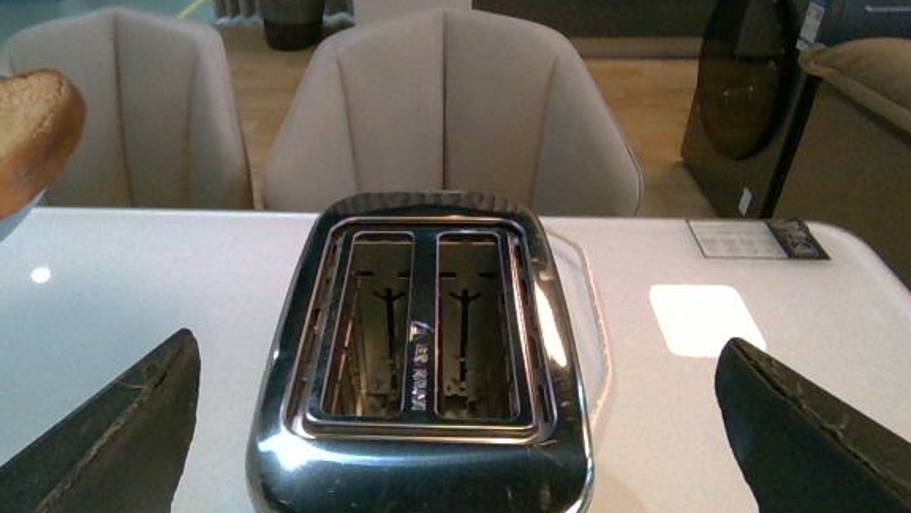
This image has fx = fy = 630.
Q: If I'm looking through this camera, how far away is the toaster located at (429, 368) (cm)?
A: Looking through the camera, the toaster located at (429, 368) is about 30.3 cm away.
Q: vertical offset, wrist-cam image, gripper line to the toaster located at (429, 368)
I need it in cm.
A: The TCP, moving up or down in the tool frame to center on the toaster located at (429, 368), needs to go 14.6 cm down.
